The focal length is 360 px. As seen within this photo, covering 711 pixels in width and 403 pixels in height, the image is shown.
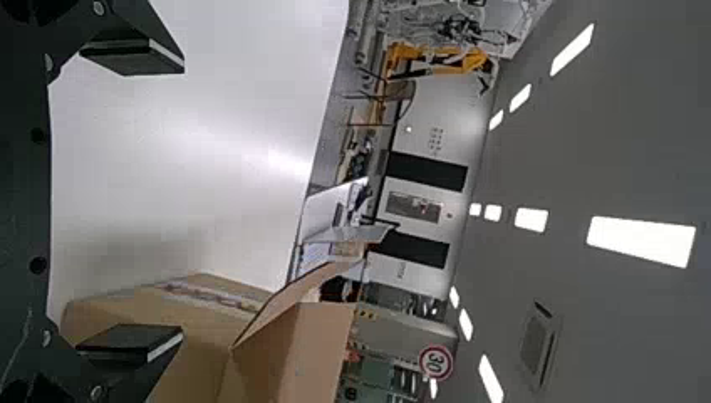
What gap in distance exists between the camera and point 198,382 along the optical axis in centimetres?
21.9

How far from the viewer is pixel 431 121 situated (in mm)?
7966

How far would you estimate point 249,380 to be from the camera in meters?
0.225

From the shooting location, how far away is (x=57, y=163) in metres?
0.187

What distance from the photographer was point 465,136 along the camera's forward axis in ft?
26.459
